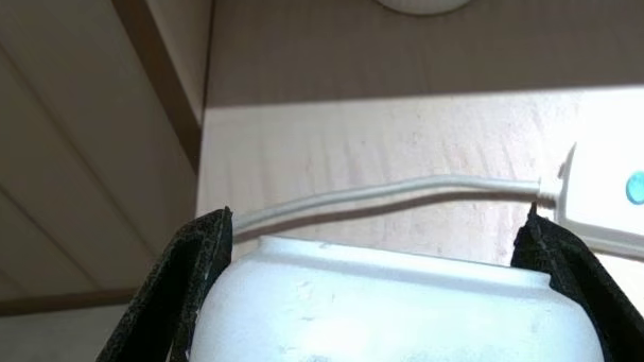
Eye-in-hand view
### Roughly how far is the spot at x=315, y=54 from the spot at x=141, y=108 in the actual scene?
Measured in 3D, the distance from the spot at x=315, y=54 to the spot at x=141, y=108 is 13.4 cm.

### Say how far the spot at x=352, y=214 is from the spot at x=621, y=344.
Measured point to point, the spot at x=352, y=214 and the spot at x=621, y=344 are 30.5 cm apart.

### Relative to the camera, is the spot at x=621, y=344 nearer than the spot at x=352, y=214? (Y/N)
Y

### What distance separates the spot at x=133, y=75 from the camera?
The distance from the camera to the spot at x=133, y=75 is 44.6 cm.

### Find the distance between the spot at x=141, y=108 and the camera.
The z-distance from the camera to the spot at x=141, y=108 is 49.6 cm.

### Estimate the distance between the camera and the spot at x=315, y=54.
The z-distance from the camera to the spot at x=315, y=54 is 45.7 cm.

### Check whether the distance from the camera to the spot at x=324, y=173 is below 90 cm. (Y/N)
Y

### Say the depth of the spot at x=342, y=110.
In this image, the depth of the spot at x=342, y=110 is roughly 43.2 cm.

